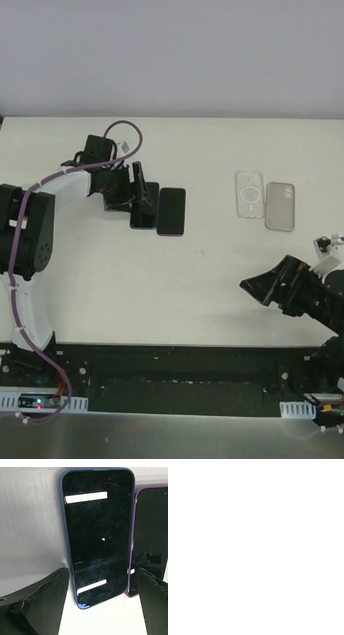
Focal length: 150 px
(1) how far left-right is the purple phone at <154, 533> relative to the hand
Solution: For the fingers to line up with the purple phone at <154, 533>, the hand should shift 6.4 cm to the right.
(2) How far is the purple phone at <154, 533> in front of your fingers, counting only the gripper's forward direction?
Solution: In the gripper's forward direction, the gap from the tips to the purple phone at <154, 533> measures 5.8 cm.
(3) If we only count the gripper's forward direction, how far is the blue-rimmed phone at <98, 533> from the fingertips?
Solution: Counting only the direction the gripper points, the blue-rimmed phone at <98, 533> is ahead of the jaw tips by 2.9 cm.
